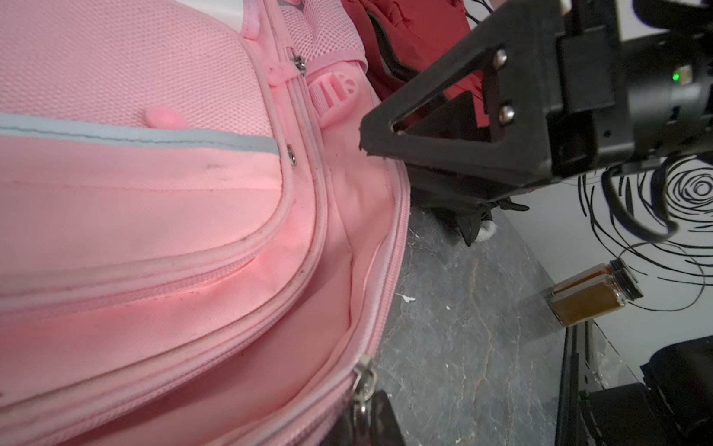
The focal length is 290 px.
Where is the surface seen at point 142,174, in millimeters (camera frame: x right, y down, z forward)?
(-77, -16, 106)

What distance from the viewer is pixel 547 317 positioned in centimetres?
41.0

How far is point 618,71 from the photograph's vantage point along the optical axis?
110 mm

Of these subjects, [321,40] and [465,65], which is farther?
[321,40]

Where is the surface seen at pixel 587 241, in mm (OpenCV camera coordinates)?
(420, 33, 518)

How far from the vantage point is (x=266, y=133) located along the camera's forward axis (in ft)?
0.51

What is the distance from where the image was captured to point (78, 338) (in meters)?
0.08

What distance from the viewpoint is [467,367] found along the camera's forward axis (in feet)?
0.81

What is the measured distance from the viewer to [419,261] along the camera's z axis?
0.29 m

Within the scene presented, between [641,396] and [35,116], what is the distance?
46.6cm

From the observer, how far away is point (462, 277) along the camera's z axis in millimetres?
322

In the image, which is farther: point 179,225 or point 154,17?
point 154,17

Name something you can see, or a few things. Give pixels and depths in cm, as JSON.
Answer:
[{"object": "pink backpack", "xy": [128, 209], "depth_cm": 9.9}]

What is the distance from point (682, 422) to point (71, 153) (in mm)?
446

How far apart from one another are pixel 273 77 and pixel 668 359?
41.3 centimetres

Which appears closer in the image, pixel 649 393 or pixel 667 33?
pixel 667 33

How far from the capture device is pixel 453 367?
237mm

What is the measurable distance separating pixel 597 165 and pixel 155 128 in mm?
174
